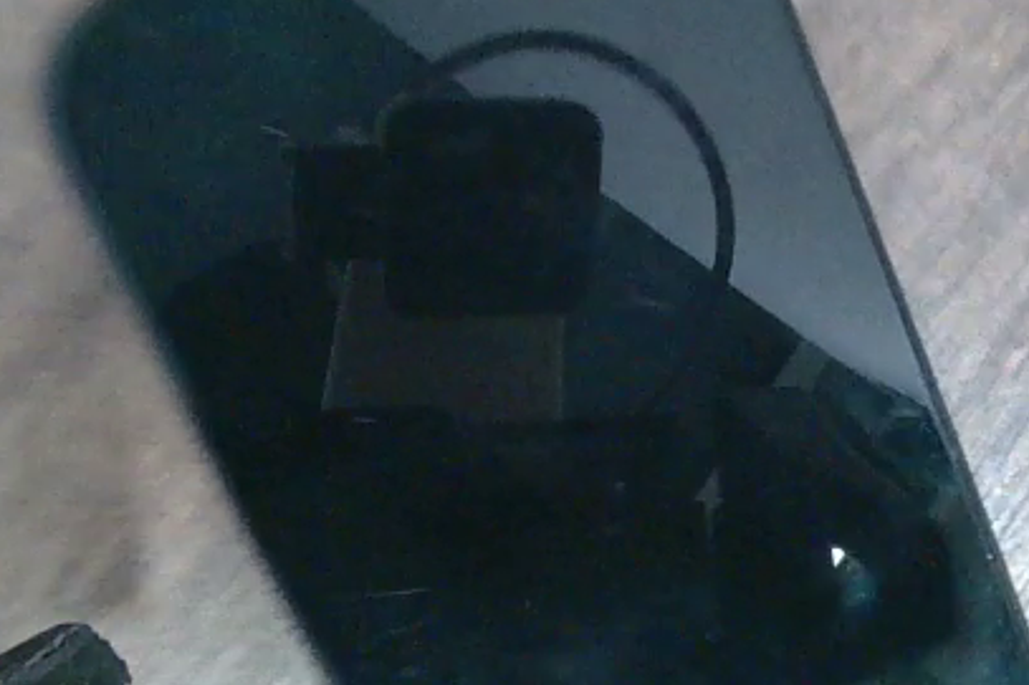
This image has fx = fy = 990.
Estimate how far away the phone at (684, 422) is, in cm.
11.2
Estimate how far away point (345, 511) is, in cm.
10.9
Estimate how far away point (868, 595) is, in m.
0.117
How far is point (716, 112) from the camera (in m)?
0.107
